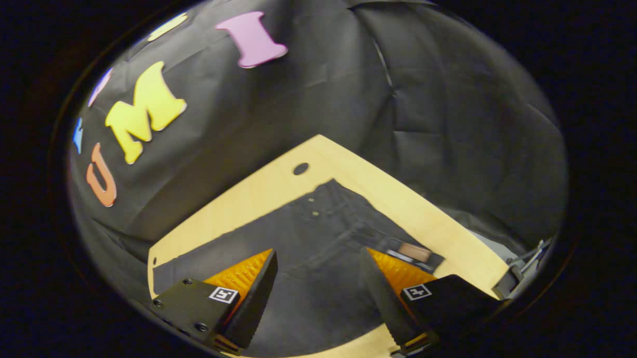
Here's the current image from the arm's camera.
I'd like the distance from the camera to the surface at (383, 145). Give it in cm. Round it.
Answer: approx. 82 centimetres
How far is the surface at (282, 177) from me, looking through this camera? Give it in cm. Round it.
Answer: approx. 49 centimetres
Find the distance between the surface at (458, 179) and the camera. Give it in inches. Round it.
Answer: approx. 26 inches
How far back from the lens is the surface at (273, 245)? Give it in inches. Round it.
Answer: approx. 12 inches
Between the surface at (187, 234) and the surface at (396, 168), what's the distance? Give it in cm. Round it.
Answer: approx. 112 centimetres
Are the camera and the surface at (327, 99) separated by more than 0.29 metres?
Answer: yes
